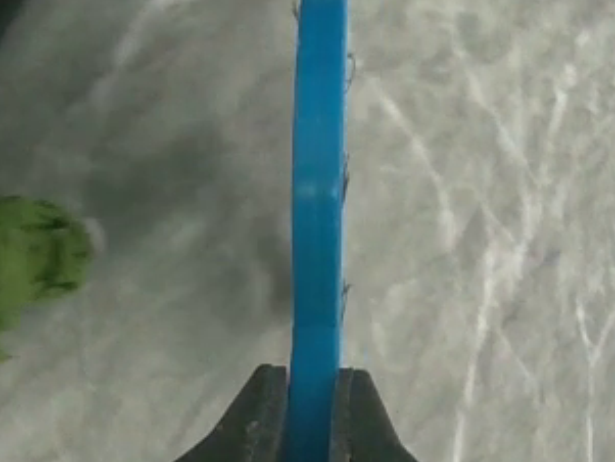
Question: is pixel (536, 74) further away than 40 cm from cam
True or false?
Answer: false

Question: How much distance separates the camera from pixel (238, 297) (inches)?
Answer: around 9.3 in

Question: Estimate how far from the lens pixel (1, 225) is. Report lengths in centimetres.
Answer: around 17.1 cm

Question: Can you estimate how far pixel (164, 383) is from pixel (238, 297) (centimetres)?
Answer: around 3.0 cm

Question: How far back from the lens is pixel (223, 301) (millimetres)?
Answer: around 235 mm

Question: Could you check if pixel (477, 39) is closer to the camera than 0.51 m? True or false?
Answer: true

